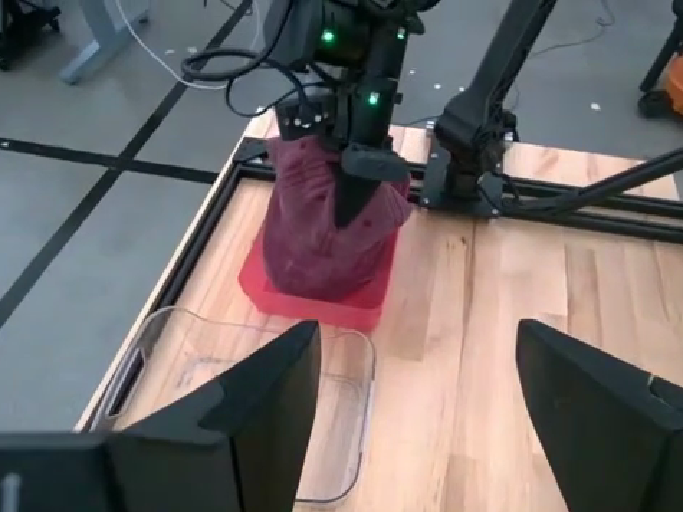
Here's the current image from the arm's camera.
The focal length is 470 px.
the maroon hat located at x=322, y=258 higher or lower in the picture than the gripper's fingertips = higher
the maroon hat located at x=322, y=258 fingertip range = 44.9 cm
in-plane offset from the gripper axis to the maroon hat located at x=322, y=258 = left: 7.8 cm, down: 12.7 cm
